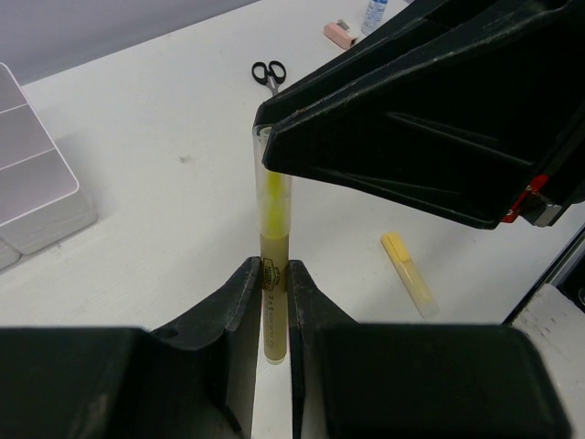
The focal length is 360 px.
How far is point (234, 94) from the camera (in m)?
0.578
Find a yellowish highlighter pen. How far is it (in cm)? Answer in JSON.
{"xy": [272, 185], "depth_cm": 11.9}
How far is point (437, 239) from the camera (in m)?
0.492
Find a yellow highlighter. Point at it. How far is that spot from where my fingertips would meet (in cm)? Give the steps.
Where the fingertips would meet: pixel (275, 266), depth ≈ 14.9 cm
Yellow highlighter: pixel (413, 281), depth ≈ 45.0 cm
Forward = object depth - fingertip depth = 45.0 - 14.9 = 30.1 cm
Right of the fingertips ≈ 16.3 cm
Down from the fingertips ≈ 5.3 cm
Straight-line distance = √(forward² + right² + down²) = √(30.1² + 16.3² + 5.3²) = 34.6 cm
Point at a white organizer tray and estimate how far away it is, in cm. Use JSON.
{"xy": [46, 206], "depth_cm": 37.4}
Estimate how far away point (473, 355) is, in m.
0.032
